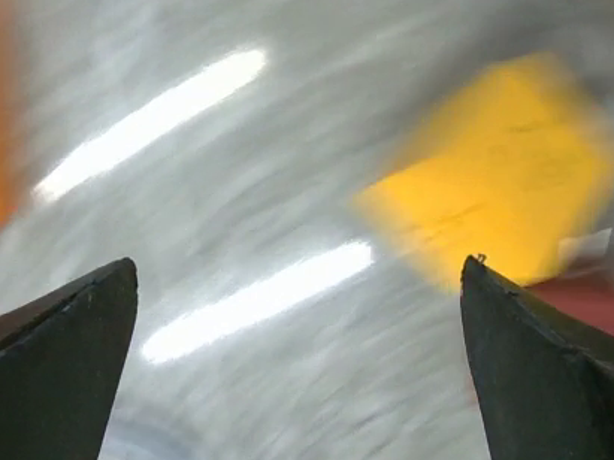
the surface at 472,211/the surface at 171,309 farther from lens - The surface at 171,309.
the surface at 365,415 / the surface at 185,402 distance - 102 mm.
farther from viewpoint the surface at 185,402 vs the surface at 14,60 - The surface at 185,402.
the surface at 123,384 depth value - 342 mm.
